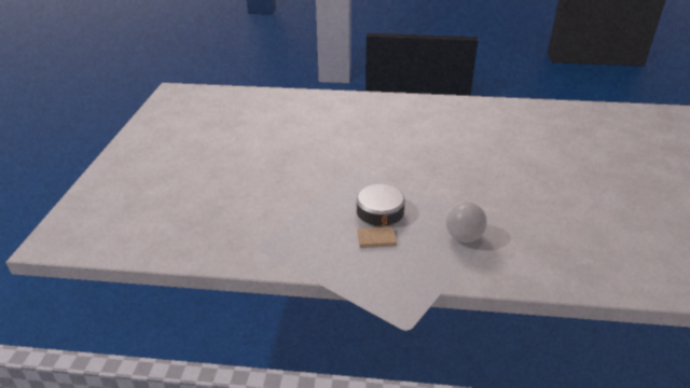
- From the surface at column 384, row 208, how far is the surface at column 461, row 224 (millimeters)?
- 135 millimetres
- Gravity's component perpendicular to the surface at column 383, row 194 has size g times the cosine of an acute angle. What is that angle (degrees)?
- 0 deg
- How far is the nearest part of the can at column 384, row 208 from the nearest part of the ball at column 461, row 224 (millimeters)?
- 77 millimetres
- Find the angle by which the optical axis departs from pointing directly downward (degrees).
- 54 deg
